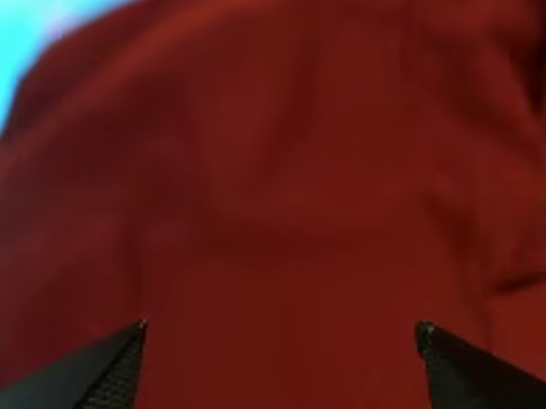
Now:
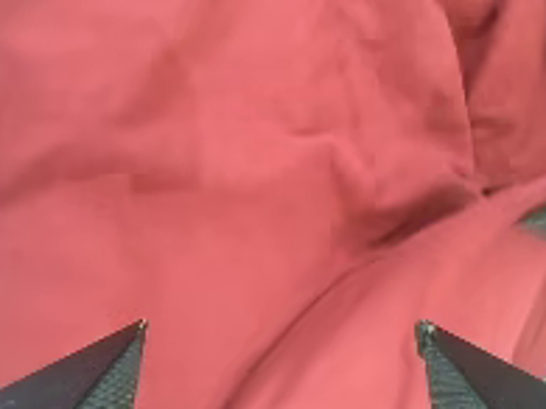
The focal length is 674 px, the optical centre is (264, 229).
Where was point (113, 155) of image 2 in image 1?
[238, 220]
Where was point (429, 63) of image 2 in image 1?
[498, 86]
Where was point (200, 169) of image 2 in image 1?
[311, 219]
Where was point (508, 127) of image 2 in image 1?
out of view
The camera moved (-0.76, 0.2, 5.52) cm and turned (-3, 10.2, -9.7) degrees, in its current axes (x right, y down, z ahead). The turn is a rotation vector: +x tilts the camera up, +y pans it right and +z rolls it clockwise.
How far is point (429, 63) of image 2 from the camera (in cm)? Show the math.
Same point in image 1: (498, 86)
Lens distortion: small
Without the rotation = (498, 86) rotated by (3, -10.2, 9.7) degrees = (395, 87)
Disparity in x = 395 - 429 = -34 px
Pixels from centre = 395 - 264 = 131 px
Depth = (focal length × move right - pixels from centre × move ahead) / disparity = (674 × (-0.76) - 131 × 5.52) / (-34) = (-512.24 - 723.12) / (-34) = -1235.36 / (-34) = 36.3 cm
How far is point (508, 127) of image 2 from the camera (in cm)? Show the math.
Same point in image 1: out of view, so can't triangulate
Depth by eye ≈ 38.4 cm
